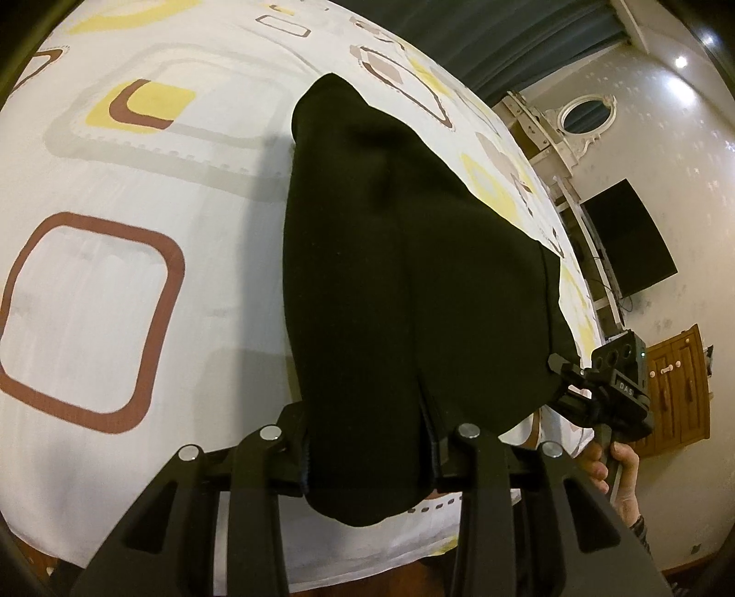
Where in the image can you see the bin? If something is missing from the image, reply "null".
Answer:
null
